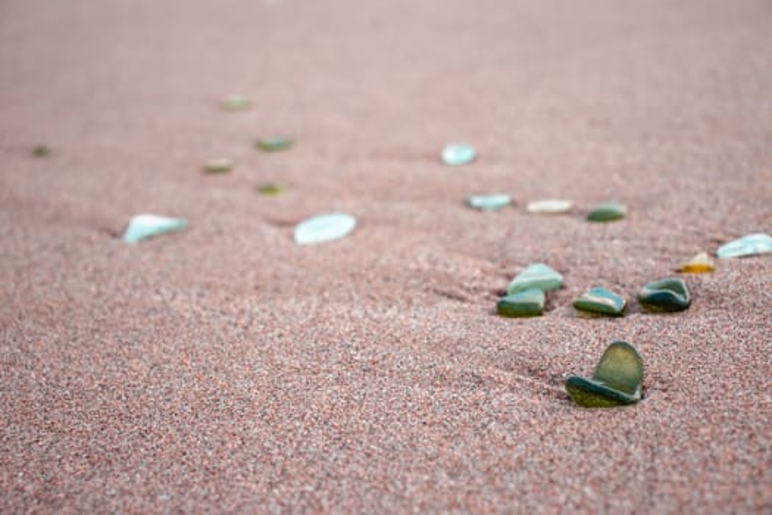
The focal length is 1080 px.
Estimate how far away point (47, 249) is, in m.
0.436
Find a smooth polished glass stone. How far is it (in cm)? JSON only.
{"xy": [610, 378], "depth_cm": 32.3}
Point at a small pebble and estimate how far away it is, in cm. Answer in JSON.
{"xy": [152, 227], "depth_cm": 44.6}
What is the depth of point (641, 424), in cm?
30.9
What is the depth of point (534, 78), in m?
0.589
